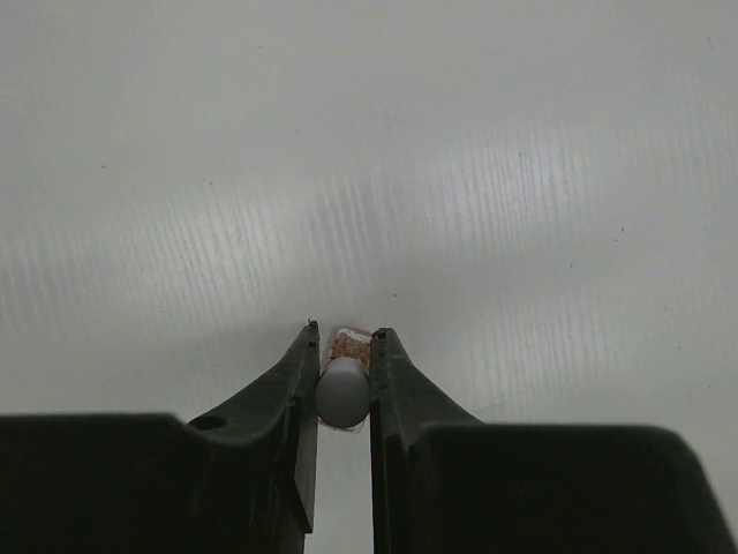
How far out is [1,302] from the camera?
178 mm

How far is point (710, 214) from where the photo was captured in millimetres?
208

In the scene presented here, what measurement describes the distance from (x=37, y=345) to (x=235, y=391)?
0.081 m

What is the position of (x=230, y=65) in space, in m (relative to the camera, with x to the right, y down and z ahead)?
(-0.057, -0.087, 0.180)

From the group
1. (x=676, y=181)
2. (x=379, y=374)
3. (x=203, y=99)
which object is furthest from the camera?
(x=676, y=181)

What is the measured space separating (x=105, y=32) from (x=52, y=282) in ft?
0.330

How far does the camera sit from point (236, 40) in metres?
0.180

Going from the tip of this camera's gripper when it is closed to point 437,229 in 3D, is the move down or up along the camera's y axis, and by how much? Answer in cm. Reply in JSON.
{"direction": "up", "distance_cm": 4.2}

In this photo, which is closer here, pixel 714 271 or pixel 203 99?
pixel 203 99

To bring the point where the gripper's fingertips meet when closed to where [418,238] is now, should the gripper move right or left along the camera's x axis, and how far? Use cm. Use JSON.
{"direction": "right", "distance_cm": 2.6}

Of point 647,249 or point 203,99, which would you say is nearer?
point 203,99

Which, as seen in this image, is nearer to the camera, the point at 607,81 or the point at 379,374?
the point at 379,374

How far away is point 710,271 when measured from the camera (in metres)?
0.210

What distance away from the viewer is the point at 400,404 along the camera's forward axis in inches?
3.35

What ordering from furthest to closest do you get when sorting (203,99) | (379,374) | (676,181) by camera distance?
(676,181), (203,99), (379,374)

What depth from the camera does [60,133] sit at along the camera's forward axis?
176 millimetres

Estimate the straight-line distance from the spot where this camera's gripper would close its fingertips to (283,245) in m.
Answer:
0.060

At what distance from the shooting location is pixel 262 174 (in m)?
0.185

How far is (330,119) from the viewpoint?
18.6cm

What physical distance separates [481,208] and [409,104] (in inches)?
2.10

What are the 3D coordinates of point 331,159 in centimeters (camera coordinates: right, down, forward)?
(-1.7, -5.1, 18.8)

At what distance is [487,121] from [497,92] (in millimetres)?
13

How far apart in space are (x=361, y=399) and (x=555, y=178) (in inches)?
5.49

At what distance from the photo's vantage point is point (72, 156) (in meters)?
0.177

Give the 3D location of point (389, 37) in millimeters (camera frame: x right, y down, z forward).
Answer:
(7, -101, 186)

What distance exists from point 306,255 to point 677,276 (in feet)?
0.562

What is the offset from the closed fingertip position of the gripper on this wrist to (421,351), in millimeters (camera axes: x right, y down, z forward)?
(28, 11, 49)
